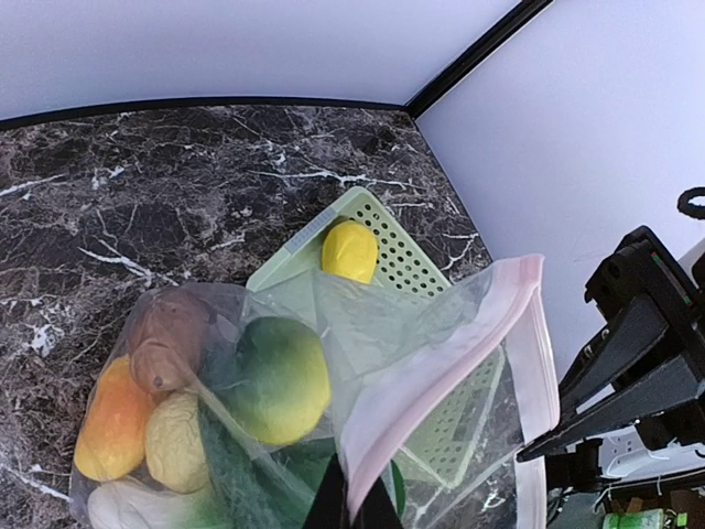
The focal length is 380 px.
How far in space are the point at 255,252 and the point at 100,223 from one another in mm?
173

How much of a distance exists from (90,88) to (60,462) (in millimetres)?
397

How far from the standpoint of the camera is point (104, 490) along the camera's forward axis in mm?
190

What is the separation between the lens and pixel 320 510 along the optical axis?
0.210ft

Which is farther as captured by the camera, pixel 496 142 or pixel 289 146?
pixel 496 142

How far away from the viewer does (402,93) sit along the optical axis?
0.734 meters

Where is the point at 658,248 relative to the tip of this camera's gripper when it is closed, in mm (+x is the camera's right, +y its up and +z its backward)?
(138, 62, -35)

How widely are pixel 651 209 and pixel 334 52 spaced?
1.978 ft

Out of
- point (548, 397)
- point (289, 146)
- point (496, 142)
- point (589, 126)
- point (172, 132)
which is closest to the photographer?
point (548, 397)

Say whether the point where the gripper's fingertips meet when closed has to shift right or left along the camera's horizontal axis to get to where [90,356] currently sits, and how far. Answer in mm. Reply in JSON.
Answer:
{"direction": "left", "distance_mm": 224}

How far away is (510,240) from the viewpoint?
730 millimetres

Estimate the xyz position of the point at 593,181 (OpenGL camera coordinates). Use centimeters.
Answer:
(45.8, 15.5, -57.7)

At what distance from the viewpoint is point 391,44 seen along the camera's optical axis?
557mm

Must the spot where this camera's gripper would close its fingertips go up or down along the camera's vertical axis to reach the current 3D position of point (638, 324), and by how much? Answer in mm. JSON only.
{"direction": "up", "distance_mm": 31}

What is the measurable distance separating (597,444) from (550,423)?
1.675ft

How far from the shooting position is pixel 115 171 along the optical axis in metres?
0.350

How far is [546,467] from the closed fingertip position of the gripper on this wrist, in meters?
0.635

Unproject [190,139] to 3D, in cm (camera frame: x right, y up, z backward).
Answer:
(-18.8, 15.5, -42.1)

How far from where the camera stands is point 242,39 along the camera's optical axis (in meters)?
0.412

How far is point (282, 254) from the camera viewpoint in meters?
0.333

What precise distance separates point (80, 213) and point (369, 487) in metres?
0.374

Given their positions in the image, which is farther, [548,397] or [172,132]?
[172,132]

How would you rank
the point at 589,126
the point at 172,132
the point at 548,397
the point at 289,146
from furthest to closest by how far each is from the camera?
the point at 589,126, the point at 289,146, the point at 172,132, the point at 548,397

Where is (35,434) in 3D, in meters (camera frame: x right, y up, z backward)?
(-0.255, -0.140, -0.218)

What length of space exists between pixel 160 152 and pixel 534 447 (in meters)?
0.442

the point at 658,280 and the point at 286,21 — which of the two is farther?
the point at 286,21

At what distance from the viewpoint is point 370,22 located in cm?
48.3
